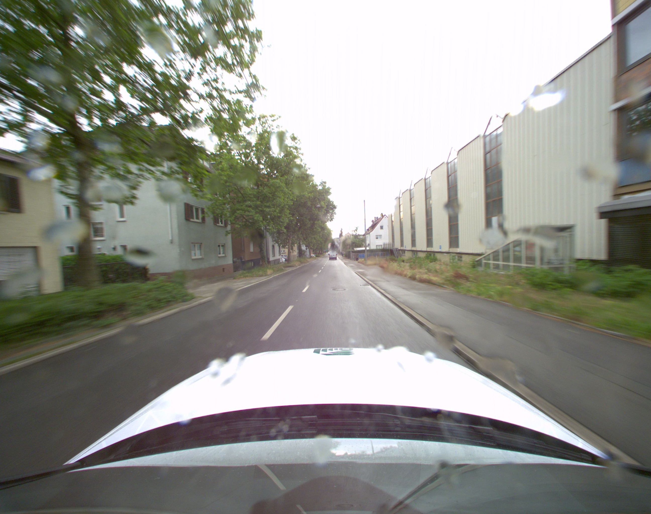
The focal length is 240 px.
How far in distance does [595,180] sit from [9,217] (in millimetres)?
23632

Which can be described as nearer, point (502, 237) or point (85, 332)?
point (85, 332)

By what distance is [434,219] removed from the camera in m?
27.5

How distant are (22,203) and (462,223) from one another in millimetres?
26689

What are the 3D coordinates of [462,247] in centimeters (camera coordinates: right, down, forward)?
(1187, -72, 2179)

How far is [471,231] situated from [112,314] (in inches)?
891

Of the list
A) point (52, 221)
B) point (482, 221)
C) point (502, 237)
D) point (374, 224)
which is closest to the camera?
point (52, 221)

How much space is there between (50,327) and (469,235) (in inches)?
932

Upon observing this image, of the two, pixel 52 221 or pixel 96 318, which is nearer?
pixel 96 318

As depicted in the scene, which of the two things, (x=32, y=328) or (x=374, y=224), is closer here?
(x=32, y=328)

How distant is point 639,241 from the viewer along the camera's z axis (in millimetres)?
8774

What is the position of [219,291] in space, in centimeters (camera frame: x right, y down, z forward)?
(-501, 162, 1109)

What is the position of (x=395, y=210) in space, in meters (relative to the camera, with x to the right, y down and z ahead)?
(11.86, -8.09, 44.16)

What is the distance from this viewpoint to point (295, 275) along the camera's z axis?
19233 mm

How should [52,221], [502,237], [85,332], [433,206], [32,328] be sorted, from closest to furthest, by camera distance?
[32,328] → [85,332] → [52,221] → [502,237] → [433,206]

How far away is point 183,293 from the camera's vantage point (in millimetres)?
8347

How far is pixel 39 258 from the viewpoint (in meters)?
10.0

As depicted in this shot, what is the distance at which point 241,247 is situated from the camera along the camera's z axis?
104 feet

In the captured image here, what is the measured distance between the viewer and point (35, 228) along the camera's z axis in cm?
986

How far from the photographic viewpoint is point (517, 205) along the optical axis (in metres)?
15.2

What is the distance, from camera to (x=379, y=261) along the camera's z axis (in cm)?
2825

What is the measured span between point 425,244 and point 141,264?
2831 centimetres

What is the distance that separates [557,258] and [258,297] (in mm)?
12512
